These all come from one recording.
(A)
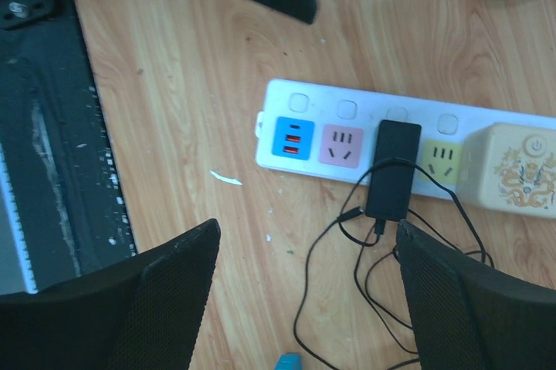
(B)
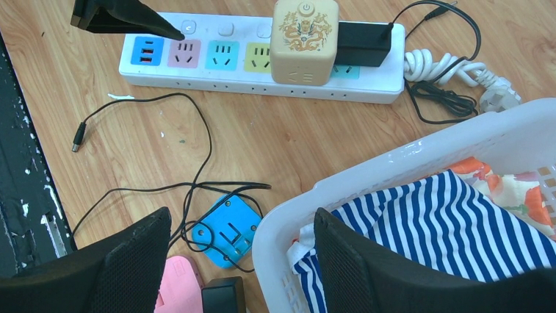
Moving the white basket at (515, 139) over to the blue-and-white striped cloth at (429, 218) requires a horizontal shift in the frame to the left.
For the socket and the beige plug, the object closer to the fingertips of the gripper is the beige plug.
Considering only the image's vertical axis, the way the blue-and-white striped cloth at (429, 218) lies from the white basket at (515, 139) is down.
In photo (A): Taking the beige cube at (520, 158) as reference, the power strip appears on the left side in the photo.
